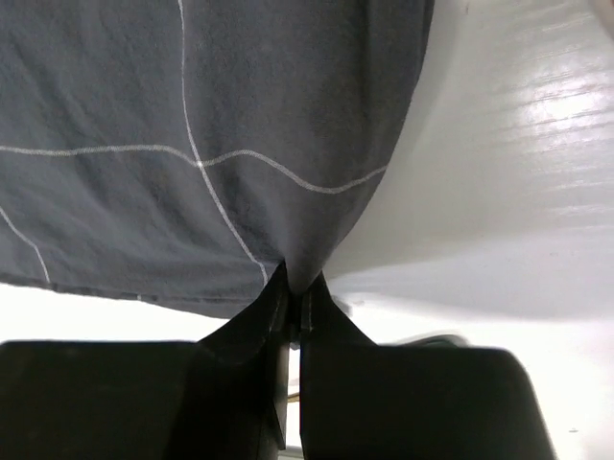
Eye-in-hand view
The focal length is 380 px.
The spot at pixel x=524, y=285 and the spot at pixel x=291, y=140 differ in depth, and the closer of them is the spot at pixel x=291, y=140.
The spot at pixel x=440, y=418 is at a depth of 29 mm.
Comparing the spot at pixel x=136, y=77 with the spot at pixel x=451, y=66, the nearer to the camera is the spot at pixel x=451, y=66.
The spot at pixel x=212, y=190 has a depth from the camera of 124 mm.
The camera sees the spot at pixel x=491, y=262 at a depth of 122 mm.
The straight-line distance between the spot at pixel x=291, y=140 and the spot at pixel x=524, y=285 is 91 mm.
